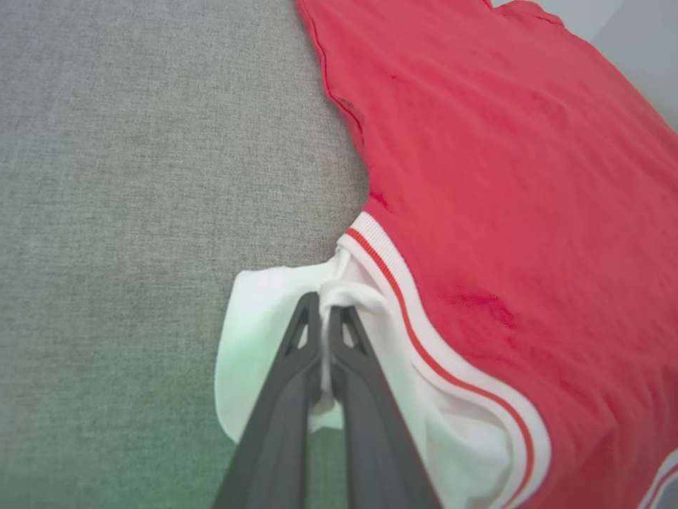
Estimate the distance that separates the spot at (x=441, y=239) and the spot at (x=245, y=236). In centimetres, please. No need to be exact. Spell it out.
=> eight centimetres
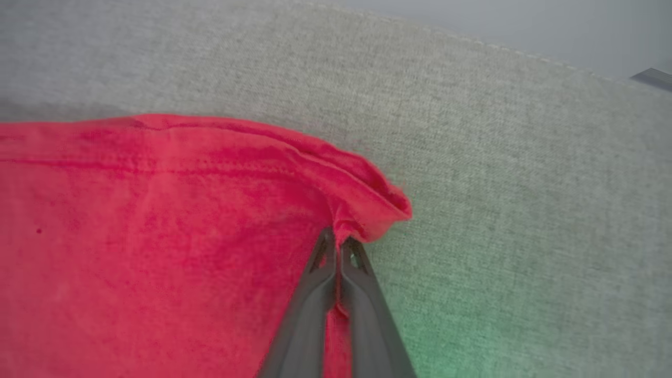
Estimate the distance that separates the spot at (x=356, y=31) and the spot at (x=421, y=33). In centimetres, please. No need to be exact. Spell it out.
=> three centimetres
